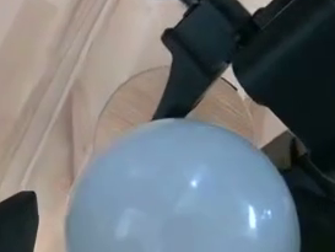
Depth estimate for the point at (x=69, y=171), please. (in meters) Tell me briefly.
Depth: 0.433 m.
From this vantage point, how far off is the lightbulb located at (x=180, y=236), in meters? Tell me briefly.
Roughly 0.091 m from the viewpoint.
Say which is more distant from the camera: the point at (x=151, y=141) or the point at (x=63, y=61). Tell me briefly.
It would be the point at (x=63, y=61).
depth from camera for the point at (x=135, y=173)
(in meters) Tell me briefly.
0.097 m from the camera.
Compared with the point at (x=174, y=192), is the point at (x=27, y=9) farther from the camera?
Yep
